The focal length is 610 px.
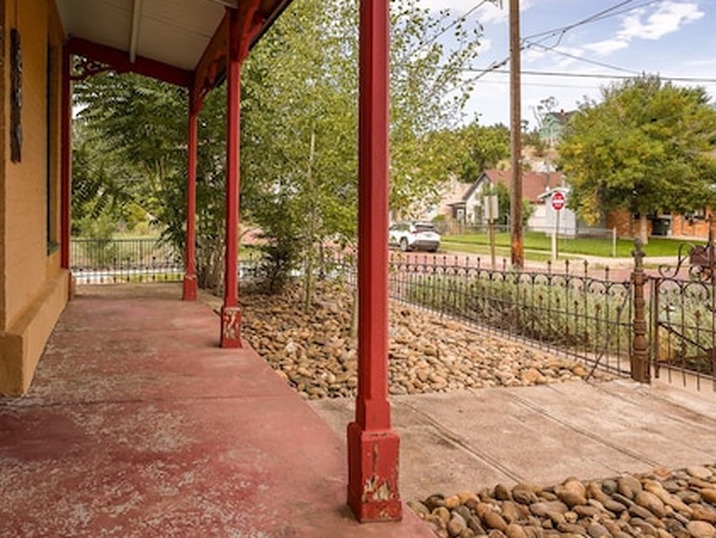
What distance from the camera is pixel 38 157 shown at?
17.4 feet

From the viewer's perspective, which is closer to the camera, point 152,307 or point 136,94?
point 152,307

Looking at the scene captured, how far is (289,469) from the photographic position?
114 inches

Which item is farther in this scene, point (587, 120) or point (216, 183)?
point (587, 120)

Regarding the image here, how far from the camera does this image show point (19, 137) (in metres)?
3.99

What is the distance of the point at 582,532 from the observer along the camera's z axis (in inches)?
109

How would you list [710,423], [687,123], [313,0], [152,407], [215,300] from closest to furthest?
[152,407], [710,423], [313,0], [215,300], [687,123]

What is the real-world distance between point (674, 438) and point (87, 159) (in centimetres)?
857

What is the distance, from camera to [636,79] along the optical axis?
1017 inches

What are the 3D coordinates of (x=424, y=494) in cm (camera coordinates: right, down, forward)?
(32, 110, 308)

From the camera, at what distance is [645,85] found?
26048 millimetres

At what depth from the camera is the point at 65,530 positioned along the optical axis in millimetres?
2226

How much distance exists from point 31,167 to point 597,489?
4.64 meters

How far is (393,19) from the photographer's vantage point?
681 cm

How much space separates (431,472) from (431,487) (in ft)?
0.60

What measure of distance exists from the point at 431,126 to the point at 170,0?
3218 millimetres

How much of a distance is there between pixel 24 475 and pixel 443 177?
213 inches

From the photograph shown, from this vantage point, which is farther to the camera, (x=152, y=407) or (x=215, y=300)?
(x=215, y=300)

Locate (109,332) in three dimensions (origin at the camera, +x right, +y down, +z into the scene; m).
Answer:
(-2.45, 0.63, 5.83)

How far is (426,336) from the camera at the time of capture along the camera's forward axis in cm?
710

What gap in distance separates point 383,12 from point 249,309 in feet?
22.2

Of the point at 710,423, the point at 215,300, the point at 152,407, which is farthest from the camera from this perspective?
the point at 215,300

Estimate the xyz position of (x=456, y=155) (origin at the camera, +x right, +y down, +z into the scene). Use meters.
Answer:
(1.13, -1.32, 7.11)
